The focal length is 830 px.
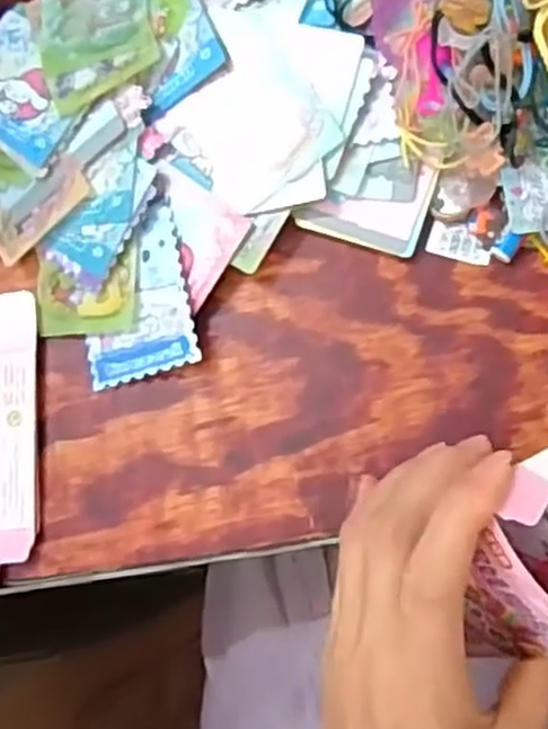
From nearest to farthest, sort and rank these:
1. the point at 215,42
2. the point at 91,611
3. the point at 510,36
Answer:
the point at 510,36, the point at 215,42, the point at 91,611

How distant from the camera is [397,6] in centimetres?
39.9

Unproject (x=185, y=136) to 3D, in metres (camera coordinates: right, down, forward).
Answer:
(-0.044, -0.118, 0.425)

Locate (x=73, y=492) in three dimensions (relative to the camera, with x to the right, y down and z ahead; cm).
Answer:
(-9.7, 6.2, 43.2)

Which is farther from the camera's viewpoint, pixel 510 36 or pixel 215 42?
pixel 215 42

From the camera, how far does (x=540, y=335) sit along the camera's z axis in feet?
1.277

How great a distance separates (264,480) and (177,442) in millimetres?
48

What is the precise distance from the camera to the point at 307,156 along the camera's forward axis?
403mm

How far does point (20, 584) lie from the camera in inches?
17.07

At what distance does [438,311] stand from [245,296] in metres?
0.099

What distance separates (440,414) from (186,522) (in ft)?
0.440

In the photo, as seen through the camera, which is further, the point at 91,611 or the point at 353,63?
the point at 91,611

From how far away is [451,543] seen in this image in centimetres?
25.7

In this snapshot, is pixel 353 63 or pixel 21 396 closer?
pixel 353 63

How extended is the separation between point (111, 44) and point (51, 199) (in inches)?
3.45

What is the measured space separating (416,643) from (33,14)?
39.0 centimetres

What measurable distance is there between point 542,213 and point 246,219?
14.6cm

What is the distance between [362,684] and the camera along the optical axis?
0.932 ft

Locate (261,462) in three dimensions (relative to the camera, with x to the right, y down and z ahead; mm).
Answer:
(-5, 47, 416)

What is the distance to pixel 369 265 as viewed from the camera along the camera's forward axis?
415 mm

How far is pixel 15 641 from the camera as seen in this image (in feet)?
3.032

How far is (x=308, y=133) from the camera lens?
403 mm

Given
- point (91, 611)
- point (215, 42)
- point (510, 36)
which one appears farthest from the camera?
point (91, 611)
